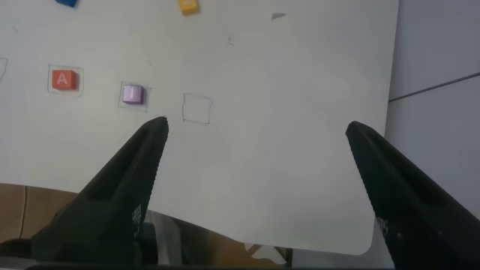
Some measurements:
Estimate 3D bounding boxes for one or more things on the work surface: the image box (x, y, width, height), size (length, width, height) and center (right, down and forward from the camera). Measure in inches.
red letter block: [52, 70, 24, 20]; [1.3, 1.2, 0.6]; [-11.5, -3.6, 15.9] in
purple letter block: [122, 85, 21, 19]; [1.2, 1.2, 0.6]; [-7.2, -2.7, 16.4] in

